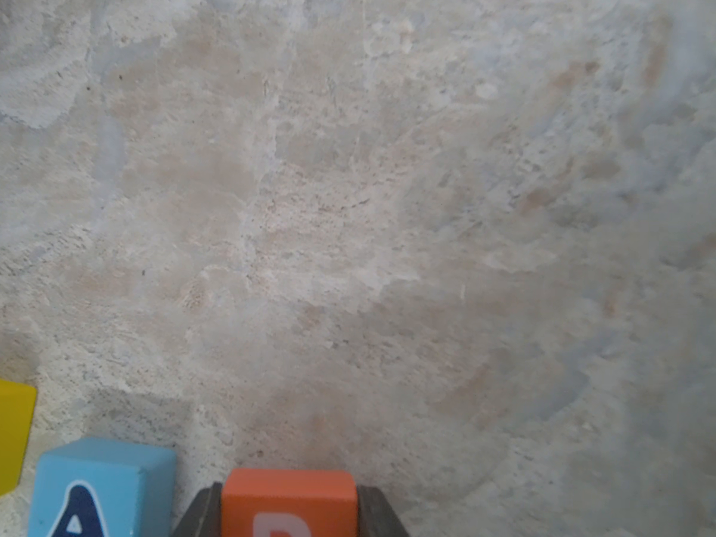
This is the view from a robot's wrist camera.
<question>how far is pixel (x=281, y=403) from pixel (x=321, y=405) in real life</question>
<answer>1.1 centimeters.</answer>
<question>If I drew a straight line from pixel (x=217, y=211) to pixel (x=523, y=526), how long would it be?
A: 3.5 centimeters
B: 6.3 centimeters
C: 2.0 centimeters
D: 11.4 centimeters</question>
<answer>D</answer>
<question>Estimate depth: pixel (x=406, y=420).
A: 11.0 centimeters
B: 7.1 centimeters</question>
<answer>A</answer>
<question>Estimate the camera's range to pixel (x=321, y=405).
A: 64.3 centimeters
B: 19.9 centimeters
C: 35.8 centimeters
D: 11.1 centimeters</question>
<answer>D</answer>
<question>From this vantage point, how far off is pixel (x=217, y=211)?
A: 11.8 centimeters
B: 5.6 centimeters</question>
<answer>A</answer>
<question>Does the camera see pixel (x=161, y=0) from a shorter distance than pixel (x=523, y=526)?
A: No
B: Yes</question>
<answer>A</answer>
